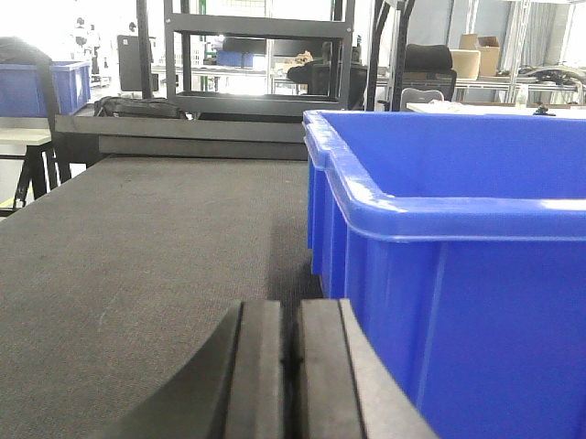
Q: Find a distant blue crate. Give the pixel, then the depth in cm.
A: <71, 88>, 142.2 cm
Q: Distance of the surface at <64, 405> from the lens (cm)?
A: 31.0 cm.
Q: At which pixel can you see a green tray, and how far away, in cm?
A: Green tray not visible.
